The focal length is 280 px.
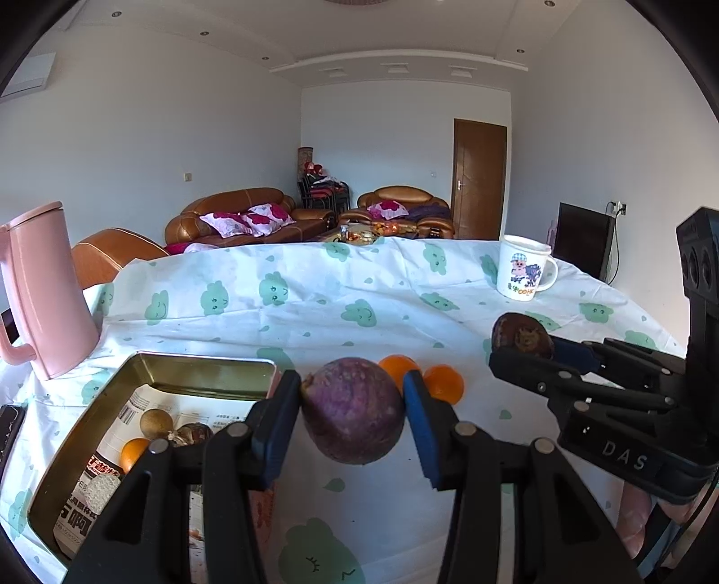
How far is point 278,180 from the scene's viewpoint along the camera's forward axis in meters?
3.785

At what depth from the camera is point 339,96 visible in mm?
3639

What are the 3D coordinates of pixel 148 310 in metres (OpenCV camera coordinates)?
(-0.307, 0.005, 0.333)

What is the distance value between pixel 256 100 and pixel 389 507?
4.281m

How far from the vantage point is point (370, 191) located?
4183 mm

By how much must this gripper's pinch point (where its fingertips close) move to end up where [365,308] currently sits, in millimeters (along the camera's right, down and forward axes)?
(18, -33, 241)

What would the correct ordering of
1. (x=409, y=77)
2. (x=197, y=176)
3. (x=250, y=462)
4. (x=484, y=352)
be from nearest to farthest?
(x=250, y=462) < (x=484, y=352) < (x=197, y=176) < (x=409, y=77)

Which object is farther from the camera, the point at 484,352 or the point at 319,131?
the point at 319,131

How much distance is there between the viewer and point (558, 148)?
1912 millimetres

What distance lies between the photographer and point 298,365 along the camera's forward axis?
26.0 centimetres

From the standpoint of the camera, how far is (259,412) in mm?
87

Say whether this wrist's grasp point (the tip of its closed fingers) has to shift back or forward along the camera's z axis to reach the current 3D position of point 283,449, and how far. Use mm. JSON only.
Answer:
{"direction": "back", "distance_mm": 49}

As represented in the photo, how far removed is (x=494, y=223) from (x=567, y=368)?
15.034 feet

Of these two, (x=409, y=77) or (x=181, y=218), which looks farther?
(x=409, y=77)

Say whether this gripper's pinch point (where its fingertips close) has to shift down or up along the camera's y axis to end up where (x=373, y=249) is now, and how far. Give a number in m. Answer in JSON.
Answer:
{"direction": "up", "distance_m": 0.131}

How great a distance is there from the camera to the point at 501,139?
326.3cm

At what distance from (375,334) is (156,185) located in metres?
2.742

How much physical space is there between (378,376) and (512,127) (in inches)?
188.26

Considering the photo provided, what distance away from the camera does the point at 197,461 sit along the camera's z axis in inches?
2.54

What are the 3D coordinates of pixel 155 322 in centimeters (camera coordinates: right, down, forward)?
(-28.0, 2.1, 31.8)

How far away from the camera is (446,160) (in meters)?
3.680

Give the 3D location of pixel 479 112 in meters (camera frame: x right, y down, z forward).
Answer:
(2.014, -3.074, 3.172)

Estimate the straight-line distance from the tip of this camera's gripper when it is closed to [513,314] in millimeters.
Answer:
101

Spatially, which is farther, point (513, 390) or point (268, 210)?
point (268, 210)

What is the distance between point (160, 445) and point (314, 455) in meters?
0.129

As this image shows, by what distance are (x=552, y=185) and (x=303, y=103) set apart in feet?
13.640

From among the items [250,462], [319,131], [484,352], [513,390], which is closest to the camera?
[250,462]
